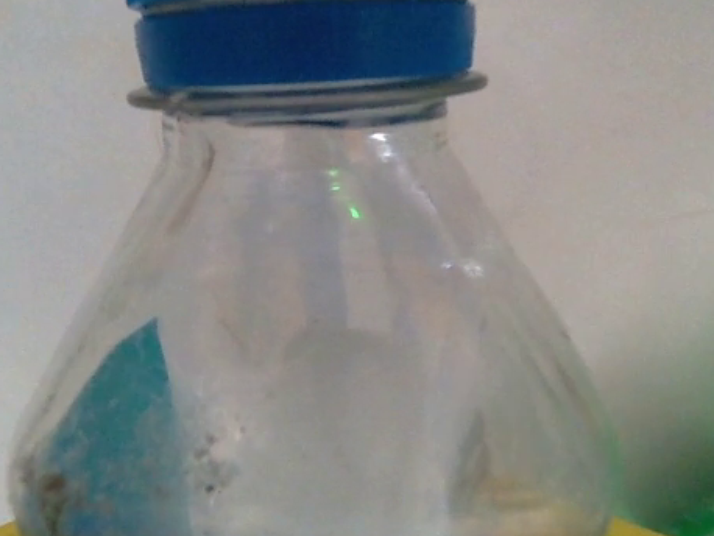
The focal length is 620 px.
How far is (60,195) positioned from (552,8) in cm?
11.2

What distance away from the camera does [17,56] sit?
0.13 m

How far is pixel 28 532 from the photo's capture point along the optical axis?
6.9 cm

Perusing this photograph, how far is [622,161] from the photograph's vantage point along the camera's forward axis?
134mm

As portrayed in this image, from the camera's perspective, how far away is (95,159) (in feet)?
0.43

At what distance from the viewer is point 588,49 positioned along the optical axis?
129mm

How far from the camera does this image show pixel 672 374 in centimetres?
14.6

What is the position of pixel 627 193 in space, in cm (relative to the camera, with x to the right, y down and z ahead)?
(5.7, -1.6, 13.6)

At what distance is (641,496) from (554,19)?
0.11 meters

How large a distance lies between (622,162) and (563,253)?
22 mm

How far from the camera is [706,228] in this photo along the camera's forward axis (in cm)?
13.8

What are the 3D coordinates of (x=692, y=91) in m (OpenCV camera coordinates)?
(0.068, -0.036, 0.131)

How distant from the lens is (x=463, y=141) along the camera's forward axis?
133 mm

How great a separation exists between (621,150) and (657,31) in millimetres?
24

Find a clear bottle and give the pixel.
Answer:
(318, 419)
